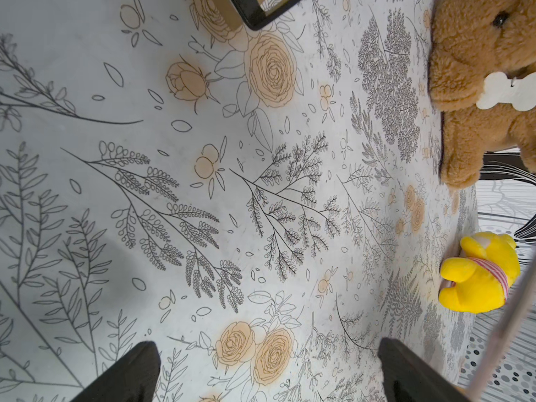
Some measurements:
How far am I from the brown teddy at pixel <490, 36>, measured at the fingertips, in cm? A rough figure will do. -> 34cm
